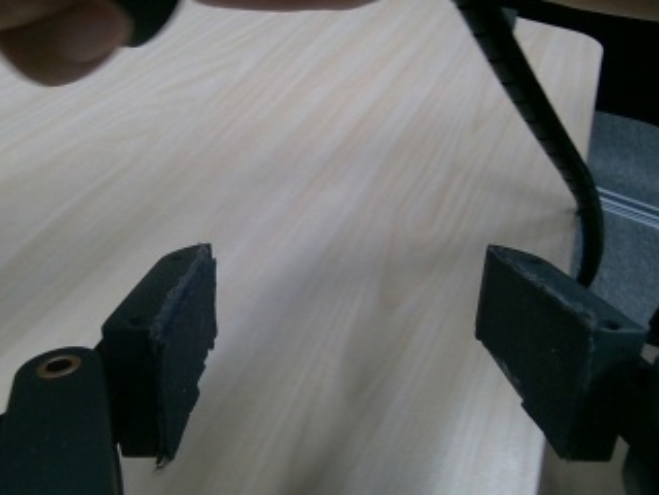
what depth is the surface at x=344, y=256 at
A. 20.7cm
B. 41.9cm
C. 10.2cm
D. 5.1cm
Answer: A.
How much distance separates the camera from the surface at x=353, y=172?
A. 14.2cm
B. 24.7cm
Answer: B.
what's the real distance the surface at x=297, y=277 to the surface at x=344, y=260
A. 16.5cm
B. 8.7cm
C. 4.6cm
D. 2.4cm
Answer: D.
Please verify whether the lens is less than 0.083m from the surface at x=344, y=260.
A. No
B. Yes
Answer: A.
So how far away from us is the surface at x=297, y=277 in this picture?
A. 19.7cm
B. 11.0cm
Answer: A.
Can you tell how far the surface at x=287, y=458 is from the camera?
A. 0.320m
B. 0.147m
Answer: B.
